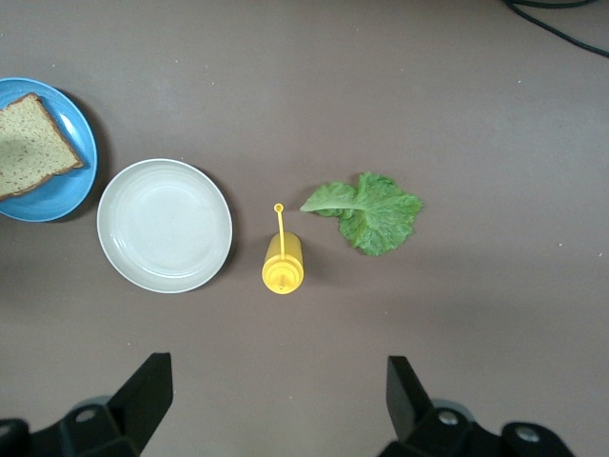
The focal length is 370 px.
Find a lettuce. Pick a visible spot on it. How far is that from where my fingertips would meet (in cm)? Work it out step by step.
Where the fingertips would meet: at (282, 364), depth ~ 16.4 cm
Lettuce: at (376, 211), depth ~ 53.0 cm
Forward = object depth - fingertip depth = 53.0 - 16.4 = 36.6 cm
Right of the fingertips ~ 11.0 cm
Down from the fingertips ~ -8.6 cm
Straight-line distance = sqrt(forward**2 + right**2 + down**2) = sqrt(36.6**2 + 11.0**2 + (-8.6)**2) = 39.2 cm
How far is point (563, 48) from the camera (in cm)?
50.4
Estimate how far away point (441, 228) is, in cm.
55.4
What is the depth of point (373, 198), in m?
0.534
